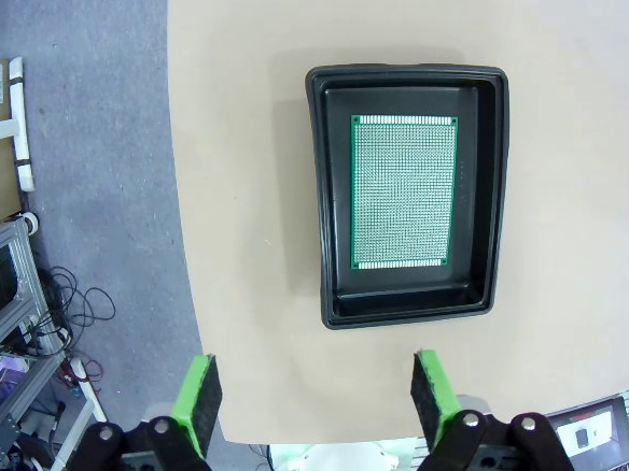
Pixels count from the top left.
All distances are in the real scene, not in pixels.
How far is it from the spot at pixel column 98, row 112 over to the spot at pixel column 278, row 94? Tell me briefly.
109.5 cm
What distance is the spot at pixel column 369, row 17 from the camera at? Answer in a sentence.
Its depth is about 24.2 cm.
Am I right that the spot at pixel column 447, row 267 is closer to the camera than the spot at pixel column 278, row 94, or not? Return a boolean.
false
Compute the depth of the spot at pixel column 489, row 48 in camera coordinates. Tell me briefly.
24.8 cm from the camera.
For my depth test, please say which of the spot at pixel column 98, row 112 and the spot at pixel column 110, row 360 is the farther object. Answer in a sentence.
The spot at pixel column 110, row 360 is more distant.
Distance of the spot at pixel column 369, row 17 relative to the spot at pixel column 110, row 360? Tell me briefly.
Just about 163.3 cm.
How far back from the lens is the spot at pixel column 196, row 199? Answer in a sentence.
Its depth is about 28.7 cm.
